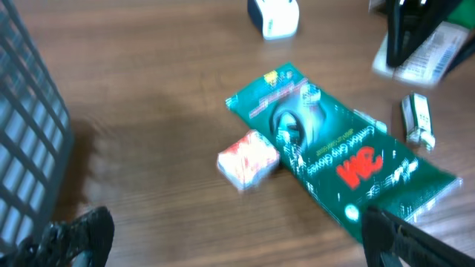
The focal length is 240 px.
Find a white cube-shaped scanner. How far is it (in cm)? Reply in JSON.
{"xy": [272, 13], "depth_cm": 50.4}
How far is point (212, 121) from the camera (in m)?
0.388
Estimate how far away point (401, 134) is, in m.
0.394
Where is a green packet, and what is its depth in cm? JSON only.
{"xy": [358, 170], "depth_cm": 29.0}
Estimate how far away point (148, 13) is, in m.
0.589
